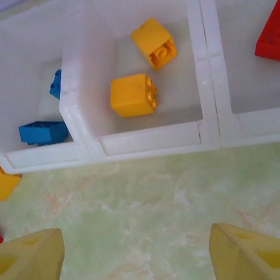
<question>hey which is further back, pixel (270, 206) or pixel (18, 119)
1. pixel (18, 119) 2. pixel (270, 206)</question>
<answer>1. pixel (18, 119)</answer>
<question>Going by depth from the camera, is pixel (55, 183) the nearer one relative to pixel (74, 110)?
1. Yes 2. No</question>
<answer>2. No</answer>
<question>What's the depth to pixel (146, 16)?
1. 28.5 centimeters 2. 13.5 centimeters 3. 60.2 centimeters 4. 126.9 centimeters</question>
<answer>1. 28.5 centimeters</answer>
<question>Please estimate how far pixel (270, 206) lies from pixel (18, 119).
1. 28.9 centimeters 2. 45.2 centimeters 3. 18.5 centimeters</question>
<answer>1. 28.9 centimeters</answer>
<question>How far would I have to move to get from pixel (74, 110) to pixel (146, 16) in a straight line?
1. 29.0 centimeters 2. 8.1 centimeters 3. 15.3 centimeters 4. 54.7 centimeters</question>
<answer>3. 15.3 centimeters</answer>
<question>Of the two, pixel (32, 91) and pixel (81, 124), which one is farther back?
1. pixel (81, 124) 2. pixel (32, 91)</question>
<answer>2. pixel (32, 91)</answer>
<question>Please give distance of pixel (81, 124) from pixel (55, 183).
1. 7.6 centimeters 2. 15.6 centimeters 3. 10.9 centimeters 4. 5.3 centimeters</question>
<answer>3. 10.9 centimeters</answer>
